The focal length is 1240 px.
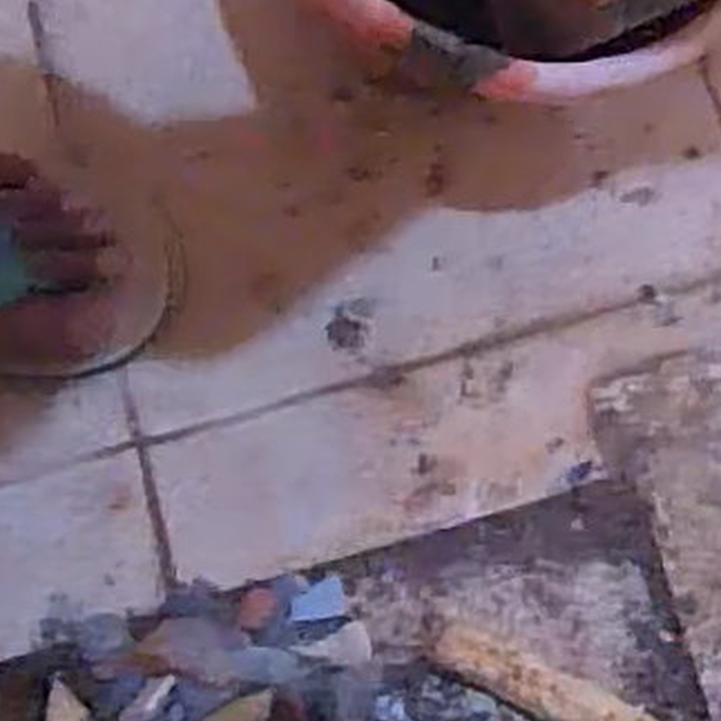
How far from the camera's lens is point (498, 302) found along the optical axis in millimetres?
625

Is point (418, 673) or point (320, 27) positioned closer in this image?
point (418, 673)

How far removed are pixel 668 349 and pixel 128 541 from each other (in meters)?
0.281

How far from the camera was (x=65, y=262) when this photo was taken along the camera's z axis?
604 mm

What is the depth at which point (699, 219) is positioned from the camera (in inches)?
24.74

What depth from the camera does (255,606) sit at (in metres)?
0.597

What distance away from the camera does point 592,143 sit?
0.633m

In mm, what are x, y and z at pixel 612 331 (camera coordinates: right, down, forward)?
(127, -15, 620)

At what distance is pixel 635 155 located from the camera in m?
0.633

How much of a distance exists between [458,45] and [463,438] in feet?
0.672

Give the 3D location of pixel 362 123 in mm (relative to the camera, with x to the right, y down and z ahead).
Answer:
(1, -123, 642)

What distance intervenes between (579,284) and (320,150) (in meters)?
0.150

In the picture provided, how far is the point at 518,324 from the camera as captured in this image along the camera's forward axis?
62.2cm

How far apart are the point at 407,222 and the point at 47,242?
0.177 m

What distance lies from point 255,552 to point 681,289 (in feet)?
0.818

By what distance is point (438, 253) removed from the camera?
0.630m

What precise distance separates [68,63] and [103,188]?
7.8cm

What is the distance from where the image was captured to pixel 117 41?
0.653 meters

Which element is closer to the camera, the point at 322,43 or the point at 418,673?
the point at 418,673

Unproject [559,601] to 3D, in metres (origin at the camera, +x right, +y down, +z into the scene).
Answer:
(0.096, 0.116, 0.602)
